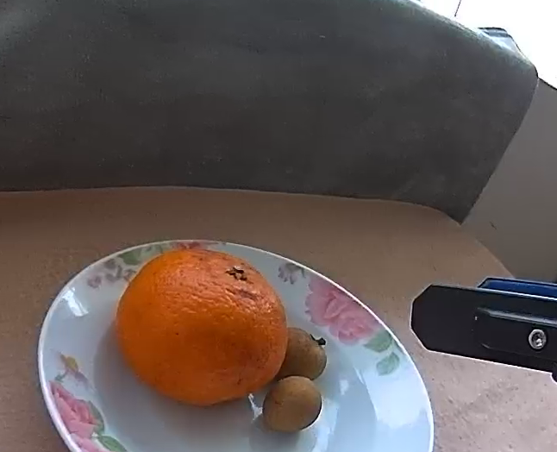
Seen from the camera, point [128, 38] lies at a depth of 27.1 centimeters.
A string stretched from point [264, 335] to point [440, 204] would measure 35.1 centimeters.
From the viewpoint of this photo, point [399, 421] is 23.2 centimeters away.
From the lens, point [264, 335] is about 21.2 centimeters away.
The camera sees point [265, 17] at a depth of 31.3 centimeters.
The distance between the lens and point [387, 348] is 26.9 centimeters.
The distance from the camera to point [448, 18] is 39.9 centimeters.
